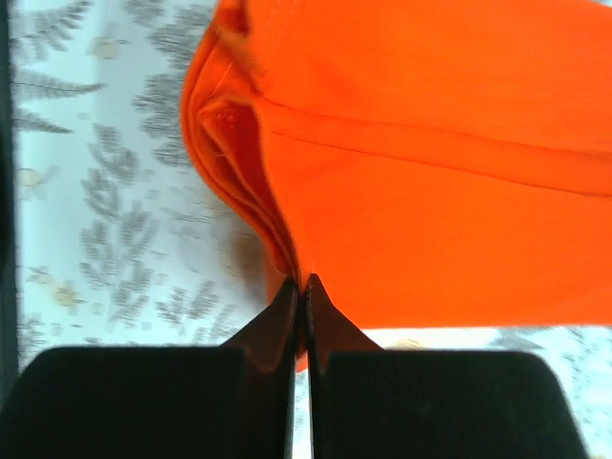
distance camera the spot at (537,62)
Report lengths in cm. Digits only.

23.7

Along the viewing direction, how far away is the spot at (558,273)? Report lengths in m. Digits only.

0.277

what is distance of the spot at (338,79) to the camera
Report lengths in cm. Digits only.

20.7

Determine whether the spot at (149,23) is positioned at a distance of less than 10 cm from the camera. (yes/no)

no

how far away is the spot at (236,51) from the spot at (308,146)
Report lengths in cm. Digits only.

6.5

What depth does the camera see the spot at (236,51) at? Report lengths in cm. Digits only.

16.6

